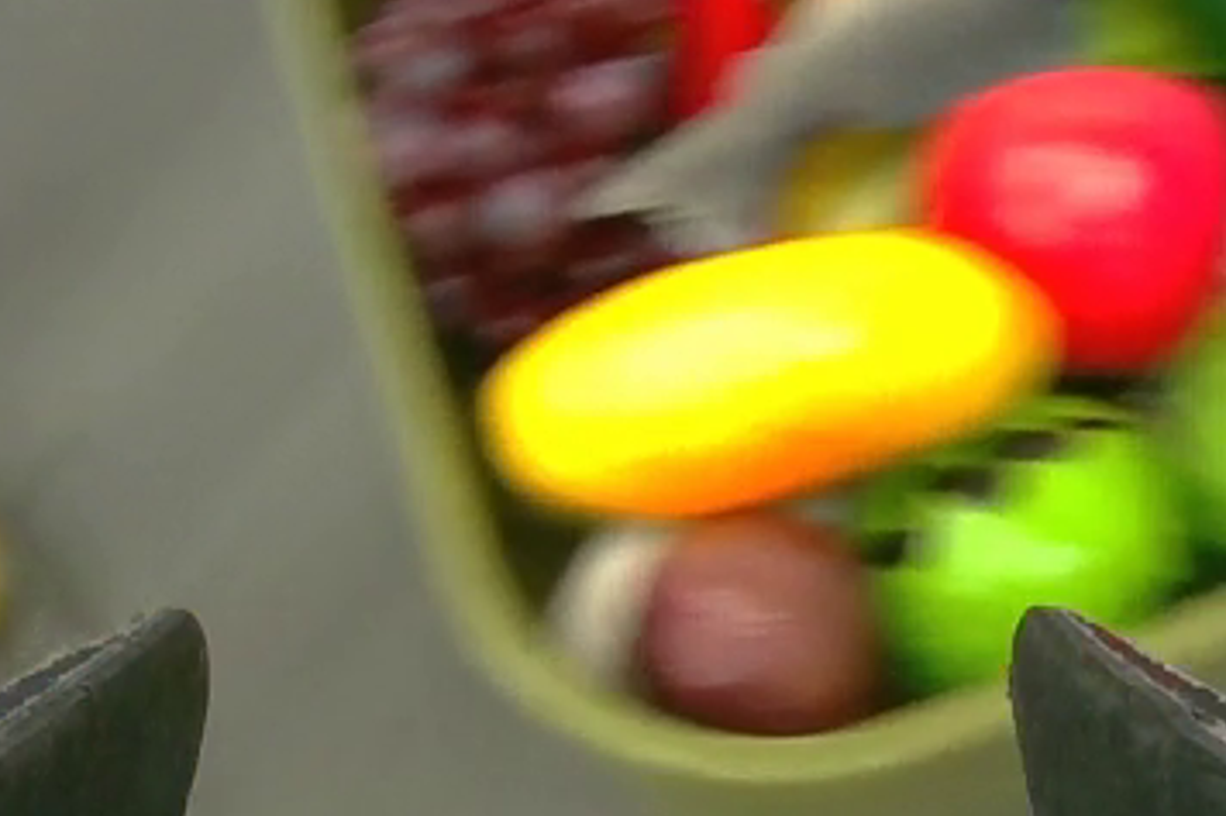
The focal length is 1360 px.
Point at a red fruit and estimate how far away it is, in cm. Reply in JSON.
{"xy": [1110, 184], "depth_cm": 29.9}
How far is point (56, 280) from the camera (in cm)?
57.8
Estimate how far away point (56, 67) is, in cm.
65.6
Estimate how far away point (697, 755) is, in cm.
25.7
